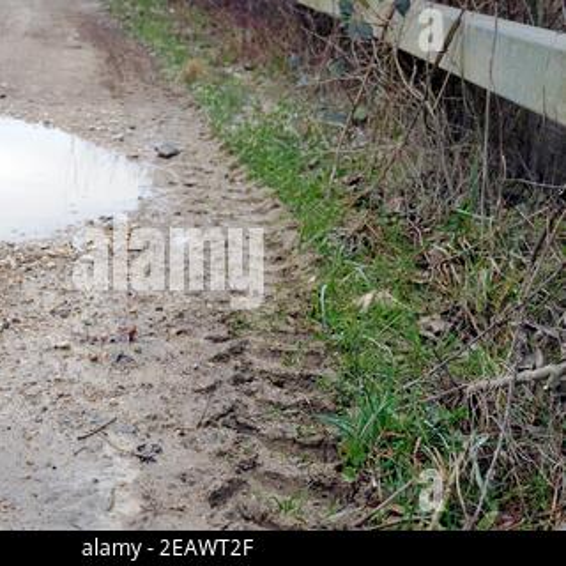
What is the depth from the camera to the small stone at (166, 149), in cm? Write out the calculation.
Edges: (154, 149), (180, 149)
Actual size across the line of sight ≈ 15.8 cm
Size in the image = 180 - 154 = 26 px
Focal length ≈ 1010 px
Distance = focal length × actual size / size in the image = 1010 × 15.8 / 26 = 613.8 cm
